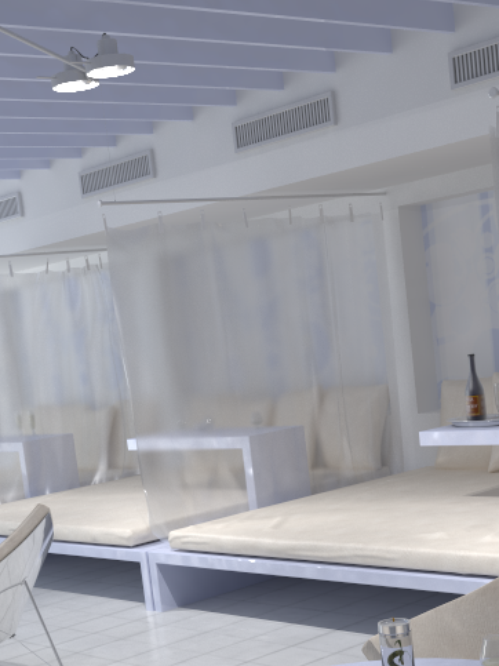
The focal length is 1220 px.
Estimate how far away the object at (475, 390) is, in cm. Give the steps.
Opposite edges: (472, 353), (472, 420)
True size ~ 30.5 cm
Size in the image = 420 - 353 = 67 px
Depth = focal length * true size / size in the image = 1220 * 30.5 / 67 = 555.4 cm
